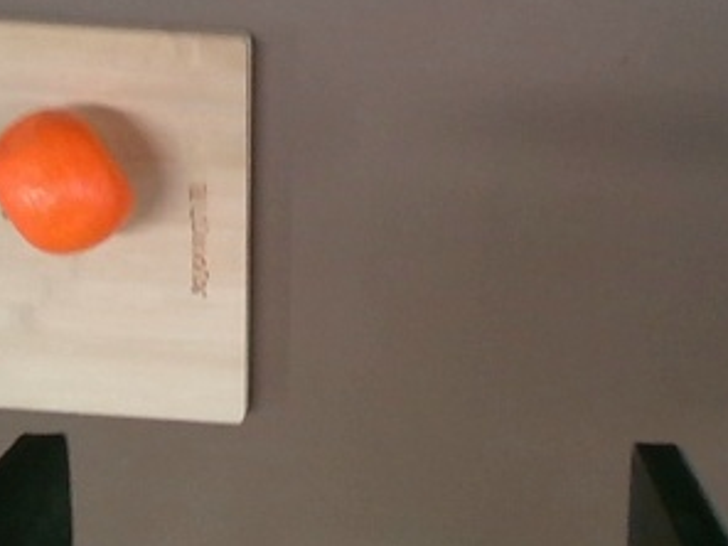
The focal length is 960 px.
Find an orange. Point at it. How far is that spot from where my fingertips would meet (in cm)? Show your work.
Where the fingertips would meet: pixel (351, 493), depth ≈ 16.4 cm
Orange: pixel (55, 178), depth ≈ 45.7 cm
Forward = object depth - fingertip depth = 45.7 - 16.4 = 29.3 cm
Right of the fingertips ≈ -16.1 cm
Down from the fingertips ≈ -4.1 cm
Total distance = √(forward² + right² + down²) = √(29.3² + (-16.1)² + (-4.1)²) = 33.7 cm
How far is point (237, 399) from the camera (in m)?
0.57
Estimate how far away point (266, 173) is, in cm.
53.9
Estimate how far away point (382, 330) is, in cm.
57.0
